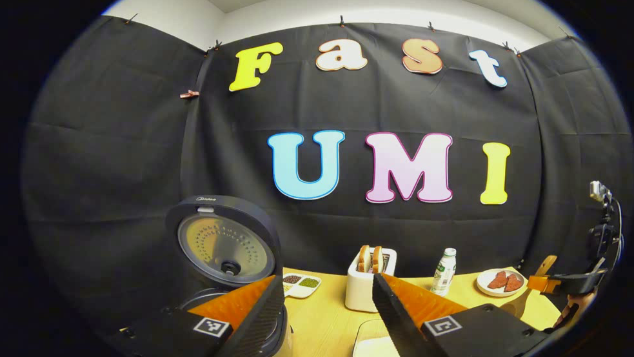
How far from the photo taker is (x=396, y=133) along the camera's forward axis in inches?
29.79

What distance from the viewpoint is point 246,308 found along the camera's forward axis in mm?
90

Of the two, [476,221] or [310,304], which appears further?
[476,221]

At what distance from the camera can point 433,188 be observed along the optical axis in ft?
2.337

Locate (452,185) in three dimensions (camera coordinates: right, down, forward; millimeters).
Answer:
(530, 30, 683)

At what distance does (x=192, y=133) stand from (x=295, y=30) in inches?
33.59

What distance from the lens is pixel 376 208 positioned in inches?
30.75

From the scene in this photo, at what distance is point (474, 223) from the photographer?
0.642m

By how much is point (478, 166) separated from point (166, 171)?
1407 mm

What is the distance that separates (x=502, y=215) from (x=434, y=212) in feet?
1.128

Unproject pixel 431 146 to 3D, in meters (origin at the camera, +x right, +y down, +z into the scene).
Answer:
(0.447, -0.147, 0.713)

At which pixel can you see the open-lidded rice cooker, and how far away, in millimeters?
(224, 249), 367 millimeters

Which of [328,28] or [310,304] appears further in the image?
[328,28]

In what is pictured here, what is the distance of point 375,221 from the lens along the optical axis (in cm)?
78.0

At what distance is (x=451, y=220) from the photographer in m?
0.679

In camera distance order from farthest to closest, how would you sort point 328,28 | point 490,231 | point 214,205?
point 328,28, point 490,231, point 214,205

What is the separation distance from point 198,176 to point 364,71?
98.2 centimetres

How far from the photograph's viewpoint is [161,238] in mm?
746
